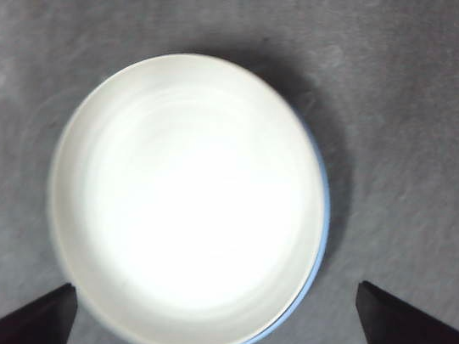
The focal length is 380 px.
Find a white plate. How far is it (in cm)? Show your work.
Location: (187, 203)
Endpoints: (108, 79), (267, 331)
Apparent span = √((267 - 108)² + (331 - 79)²) = 298 px
True span ≈ 21.5 cm
Distance = focal length × true span / apparent span = 380 × 21.5 / 298 = 27.4 cm
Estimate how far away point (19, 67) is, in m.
0.358
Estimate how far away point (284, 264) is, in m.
0.255
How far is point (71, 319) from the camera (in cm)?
12.1
